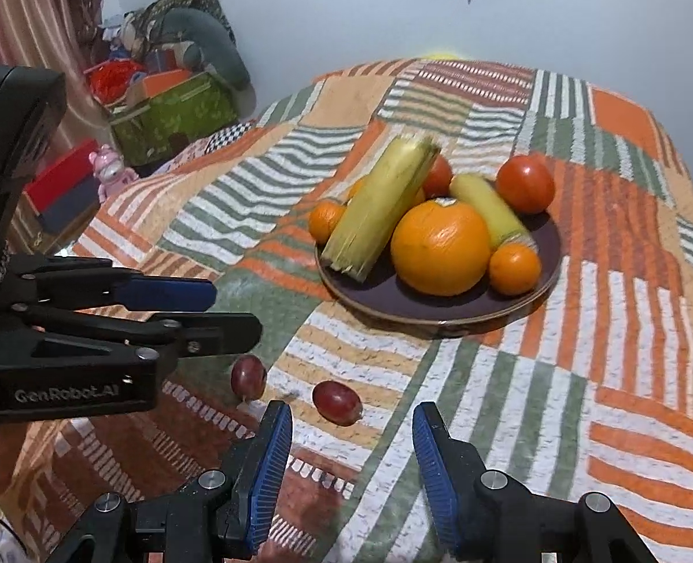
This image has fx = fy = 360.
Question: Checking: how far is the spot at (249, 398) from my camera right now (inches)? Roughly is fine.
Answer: I'd say 8 in.

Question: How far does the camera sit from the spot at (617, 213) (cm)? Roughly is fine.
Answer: That's 27 cm.

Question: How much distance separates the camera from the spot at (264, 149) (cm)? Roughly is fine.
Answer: Around 47 cm.

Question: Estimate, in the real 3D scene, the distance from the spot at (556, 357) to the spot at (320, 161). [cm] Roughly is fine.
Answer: That's roughly 36 cm.

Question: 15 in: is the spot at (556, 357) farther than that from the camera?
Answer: No

